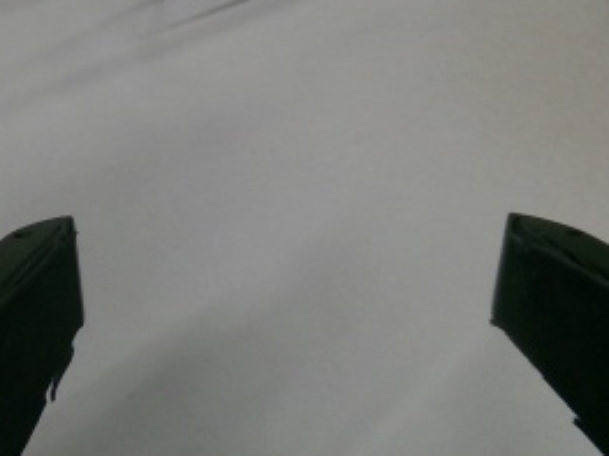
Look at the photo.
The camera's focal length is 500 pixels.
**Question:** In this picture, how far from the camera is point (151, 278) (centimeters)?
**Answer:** 14.4cm.

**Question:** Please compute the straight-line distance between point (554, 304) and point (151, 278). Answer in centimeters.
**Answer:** 10.2cm.

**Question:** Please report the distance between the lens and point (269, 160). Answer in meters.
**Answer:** 0.178m.

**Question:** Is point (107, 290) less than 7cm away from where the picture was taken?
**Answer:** No.

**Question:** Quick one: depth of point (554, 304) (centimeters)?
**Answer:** 8.4cm.

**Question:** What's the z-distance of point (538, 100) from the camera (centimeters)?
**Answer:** 22.6cm.

